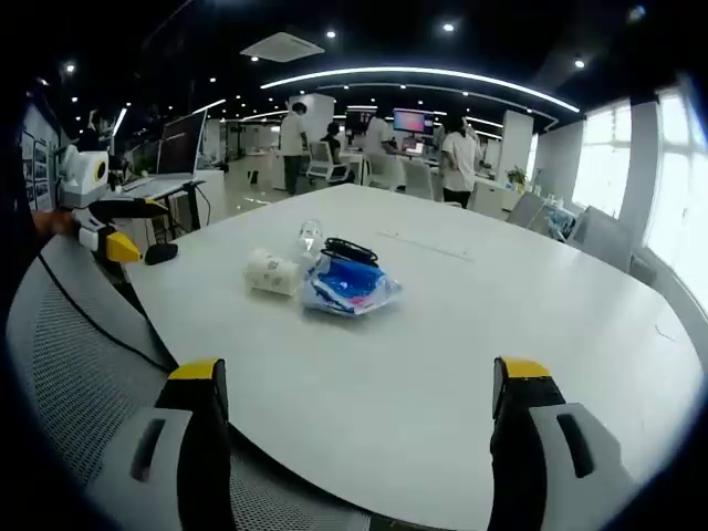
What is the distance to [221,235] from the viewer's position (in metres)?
0.565

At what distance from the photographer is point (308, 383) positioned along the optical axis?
237 mm

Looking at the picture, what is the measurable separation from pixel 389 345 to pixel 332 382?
0.096 m

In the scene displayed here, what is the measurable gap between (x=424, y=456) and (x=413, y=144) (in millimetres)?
3487

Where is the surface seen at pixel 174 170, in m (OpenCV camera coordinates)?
(-0.678, -0.331, 0.613)

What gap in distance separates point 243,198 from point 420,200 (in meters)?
3.565

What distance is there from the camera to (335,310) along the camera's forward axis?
33.2 centimetres

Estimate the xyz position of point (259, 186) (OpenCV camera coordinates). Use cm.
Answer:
(-213.2, -160.4, 453.4)

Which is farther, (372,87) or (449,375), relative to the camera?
(372,87)

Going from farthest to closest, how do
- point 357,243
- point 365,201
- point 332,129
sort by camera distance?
point 332,129, point 365,201, point 357,243

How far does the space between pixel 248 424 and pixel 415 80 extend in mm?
5760

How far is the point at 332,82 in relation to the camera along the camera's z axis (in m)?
4.498

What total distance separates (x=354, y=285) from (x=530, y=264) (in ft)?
1.834

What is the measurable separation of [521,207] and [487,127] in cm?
462.8

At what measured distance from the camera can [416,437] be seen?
0.597 ft

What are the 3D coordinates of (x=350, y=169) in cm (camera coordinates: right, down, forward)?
(-12.0, -128.6, 312.6)

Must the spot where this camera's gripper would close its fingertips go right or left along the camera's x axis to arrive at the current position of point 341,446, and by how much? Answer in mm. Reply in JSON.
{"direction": "left", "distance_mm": 28}

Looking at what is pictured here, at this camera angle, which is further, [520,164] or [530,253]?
[520,164]

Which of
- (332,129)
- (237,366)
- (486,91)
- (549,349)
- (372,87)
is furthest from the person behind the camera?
(372,87)

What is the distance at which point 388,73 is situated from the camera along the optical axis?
3824mm

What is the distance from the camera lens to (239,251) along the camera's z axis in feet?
1.625

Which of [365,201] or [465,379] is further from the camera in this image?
[365,201]

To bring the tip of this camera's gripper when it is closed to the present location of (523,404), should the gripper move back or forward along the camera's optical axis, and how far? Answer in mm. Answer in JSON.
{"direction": "back", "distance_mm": 67}

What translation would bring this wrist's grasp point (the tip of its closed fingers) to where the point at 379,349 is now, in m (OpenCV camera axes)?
(0.017, 0.061, 0.165)

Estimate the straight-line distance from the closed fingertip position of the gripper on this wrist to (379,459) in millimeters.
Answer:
136

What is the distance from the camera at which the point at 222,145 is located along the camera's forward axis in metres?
4.838

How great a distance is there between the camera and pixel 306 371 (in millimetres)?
251
